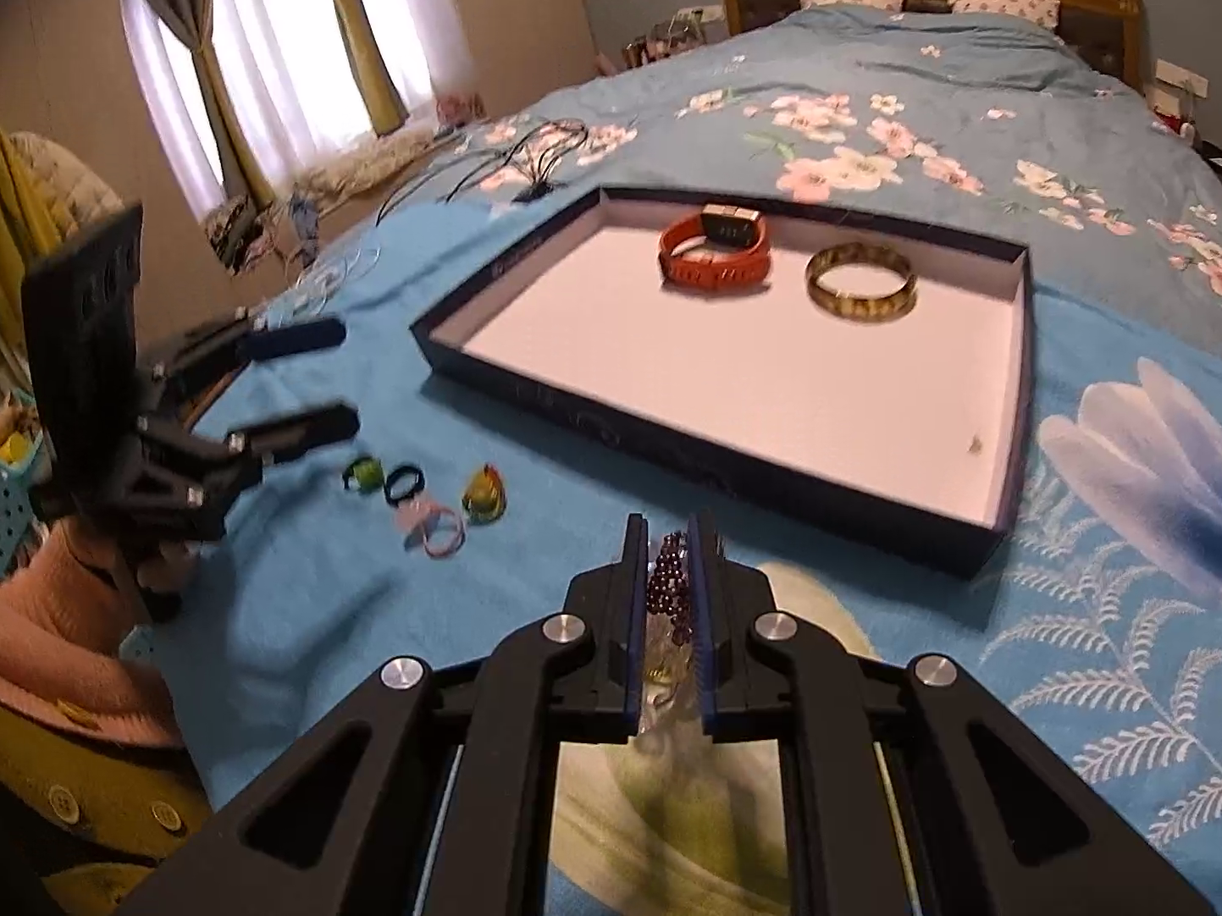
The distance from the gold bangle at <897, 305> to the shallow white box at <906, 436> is 8.3 cm.
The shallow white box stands 3.1 cm high.
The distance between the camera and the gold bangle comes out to 24.4 cm.
